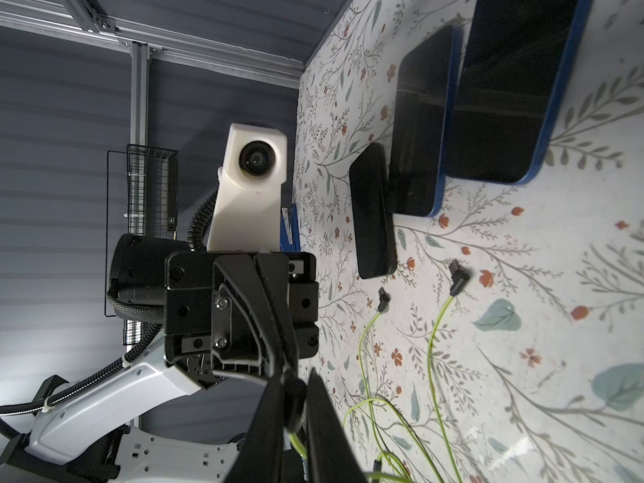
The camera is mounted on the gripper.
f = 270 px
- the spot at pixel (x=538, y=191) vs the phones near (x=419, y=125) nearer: the spot at pixel (x=538, y=191)
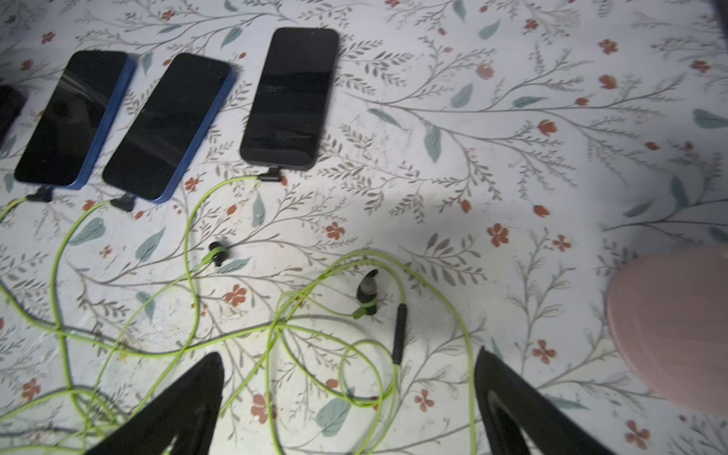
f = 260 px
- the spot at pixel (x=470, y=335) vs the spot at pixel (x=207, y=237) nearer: the spot at pixel (x=470, y=335)
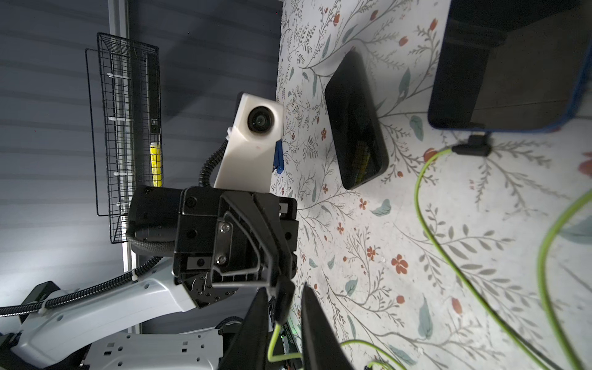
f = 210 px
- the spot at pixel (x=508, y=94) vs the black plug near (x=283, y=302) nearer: the black plug near (x=283, y=302)
